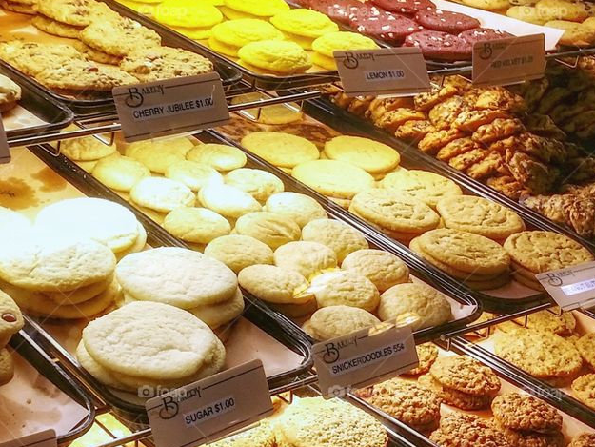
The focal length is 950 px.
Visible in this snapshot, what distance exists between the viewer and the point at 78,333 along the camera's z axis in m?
1.76

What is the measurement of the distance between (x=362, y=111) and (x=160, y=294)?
1.24 meters

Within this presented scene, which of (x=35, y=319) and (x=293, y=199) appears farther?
(x=293, y=199)

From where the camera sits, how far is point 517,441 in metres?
2.26

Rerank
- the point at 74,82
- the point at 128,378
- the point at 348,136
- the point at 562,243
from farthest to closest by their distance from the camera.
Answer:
the point at 348,136, the point at 562,243, the point at 74,82, the point at 128,378

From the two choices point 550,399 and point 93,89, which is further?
point 550,399

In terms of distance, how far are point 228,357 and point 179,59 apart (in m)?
0.75

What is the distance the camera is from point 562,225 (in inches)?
97.4

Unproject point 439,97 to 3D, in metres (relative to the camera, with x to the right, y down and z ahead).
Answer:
(0.44, -0.39, 2.89)

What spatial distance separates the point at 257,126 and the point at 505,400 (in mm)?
1068

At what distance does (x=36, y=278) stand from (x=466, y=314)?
3.03 feet

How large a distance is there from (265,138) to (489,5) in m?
0.85

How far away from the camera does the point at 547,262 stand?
88.8 inches

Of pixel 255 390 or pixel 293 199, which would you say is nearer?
pixel 255 390

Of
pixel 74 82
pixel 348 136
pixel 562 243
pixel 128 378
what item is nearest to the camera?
pixel 128 378

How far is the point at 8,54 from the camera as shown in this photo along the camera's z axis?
2109mm

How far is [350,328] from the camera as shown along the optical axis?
1.92 meters

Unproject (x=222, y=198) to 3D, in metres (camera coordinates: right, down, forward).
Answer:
(-0.18, -0.06, 2.30)

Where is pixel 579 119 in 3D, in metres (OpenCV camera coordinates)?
(0.88, -0.32, 2.92)

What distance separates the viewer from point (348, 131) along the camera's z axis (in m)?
2.87

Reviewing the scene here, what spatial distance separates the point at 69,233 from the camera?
1.97 meters

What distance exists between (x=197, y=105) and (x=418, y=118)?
46.2 inches

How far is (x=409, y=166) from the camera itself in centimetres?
274
